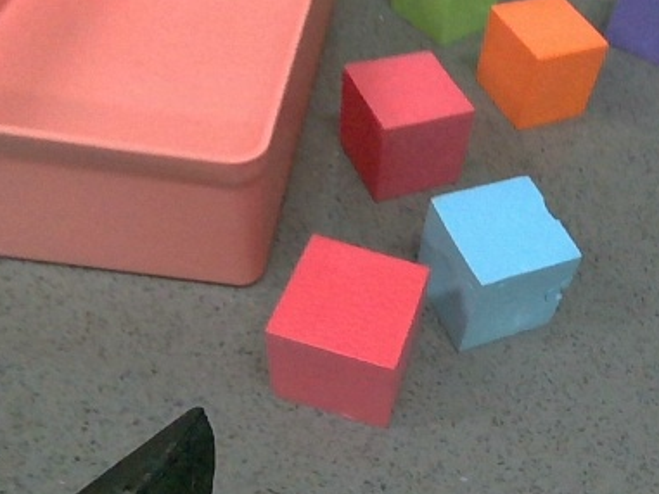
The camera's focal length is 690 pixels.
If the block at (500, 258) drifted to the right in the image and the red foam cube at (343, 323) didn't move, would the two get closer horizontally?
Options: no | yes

no

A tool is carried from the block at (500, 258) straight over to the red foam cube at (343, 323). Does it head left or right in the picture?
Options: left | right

left

